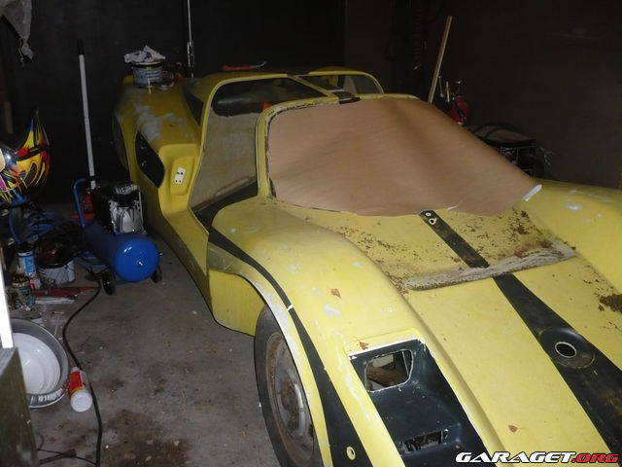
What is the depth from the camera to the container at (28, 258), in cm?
384.1
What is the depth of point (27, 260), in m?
3.80
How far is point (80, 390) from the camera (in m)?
2.51
